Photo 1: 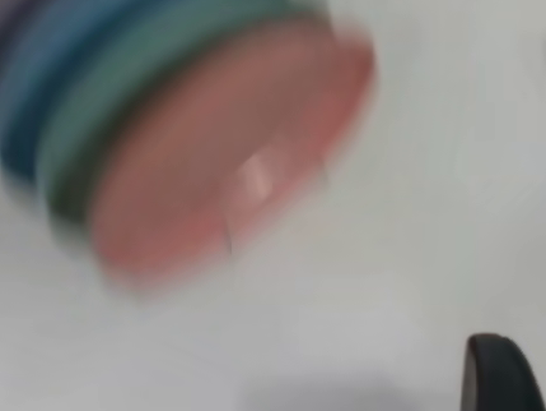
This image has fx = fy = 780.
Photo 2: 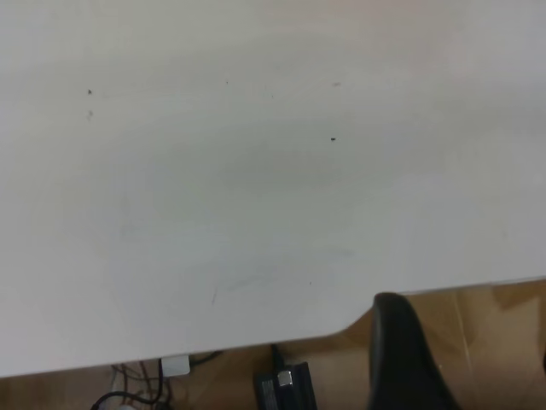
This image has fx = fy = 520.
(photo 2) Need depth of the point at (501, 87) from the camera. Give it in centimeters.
About 46 centimetres from the camera.
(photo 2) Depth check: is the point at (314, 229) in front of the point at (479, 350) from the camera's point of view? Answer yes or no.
Yes.
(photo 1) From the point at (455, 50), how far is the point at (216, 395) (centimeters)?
It's about 29 centimetres.
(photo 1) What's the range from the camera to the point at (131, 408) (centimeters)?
It's 52 centimetres away.
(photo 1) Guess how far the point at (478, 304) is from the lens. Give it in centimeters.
I'd estimate 51 centimetres.
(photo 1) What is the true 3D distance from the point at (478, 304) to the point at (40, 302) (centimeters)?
That's roughly 29 centimetres.
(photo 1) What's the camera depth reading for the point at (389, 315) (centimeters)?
It's 52 centimetres away.
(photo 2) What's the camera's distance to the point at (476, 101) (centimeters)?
Somewhere near 46 centimetres.
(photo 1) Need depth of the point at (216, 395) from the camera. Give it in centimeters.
52 centimetres or so.
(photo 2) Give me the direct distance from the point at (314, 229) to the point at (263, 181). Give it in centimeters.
Best guess: 6 centimetres.
